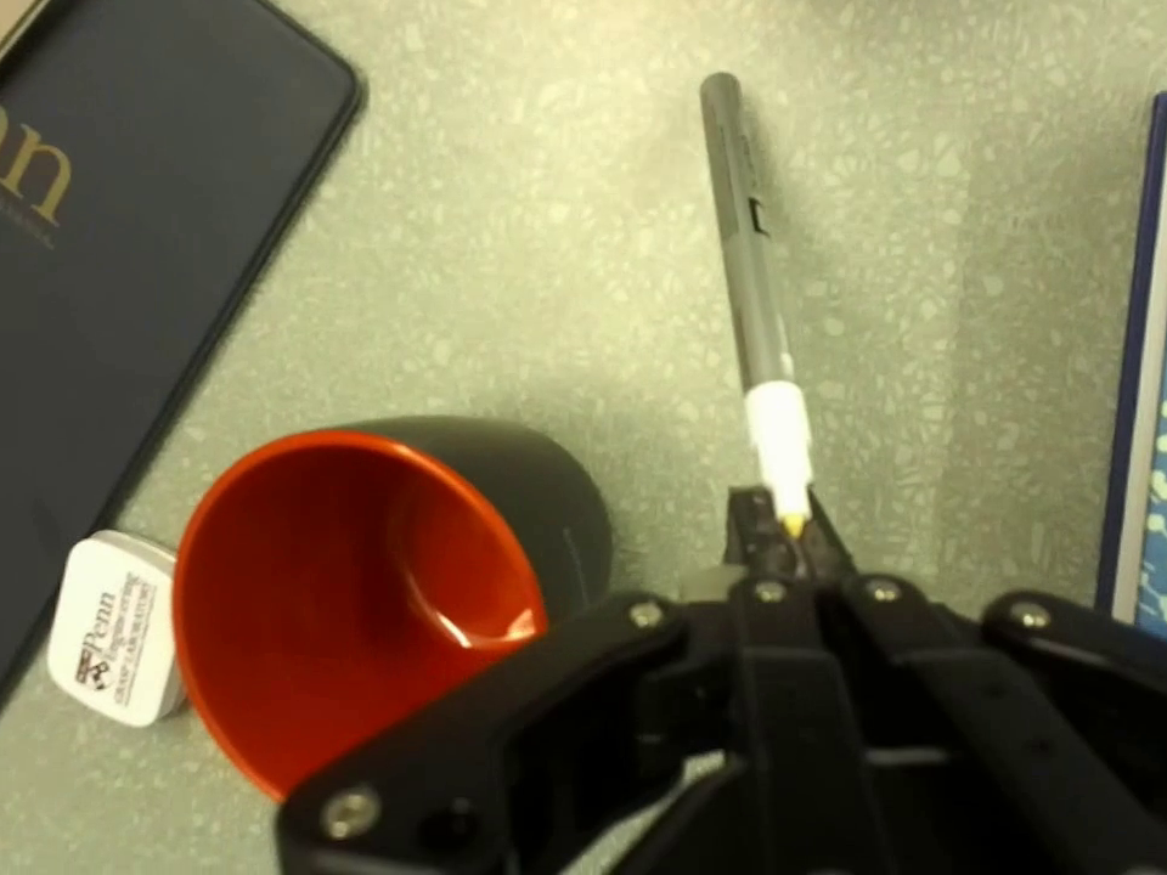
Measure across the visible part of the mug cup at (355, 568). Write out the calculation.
Real size ≈ 10.5 cm
Endpoints: (183, 678), (554, 443)
Apparent size = √((554 - 183)² + (678 - 443)²) = 439 px
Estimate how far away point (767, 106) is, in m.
0.230
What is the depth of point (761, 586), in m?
0.128
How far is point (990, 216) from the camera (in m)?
0.220
